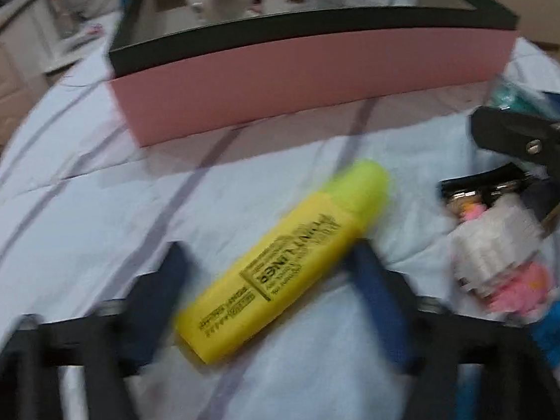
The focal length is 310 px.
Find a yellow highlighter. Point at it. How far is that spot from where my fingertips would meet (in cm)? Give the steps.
Where the fingertips would meet: pixel (266, 246), depth: about 13.1 cm
Yellow highlighter: pixel (317, 233), depth: about 10.7 cm
Ahead = object depth - fingertip depth = 10.7 - 13.1 = -2.4 cm
Right of the fingertips: about 1.8 cm
Down from the fingertips: about -1.1 cm
Distance = sqrt(ahead^2 + right^2 + down^2) = sqrt((-2.4)^2 + 1.8^2 + (-1.1)^2) = 3.2 cm
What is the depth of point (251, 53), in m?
0.138
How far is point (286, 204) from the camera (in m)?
0.131
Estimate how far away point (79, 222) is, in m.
0.127
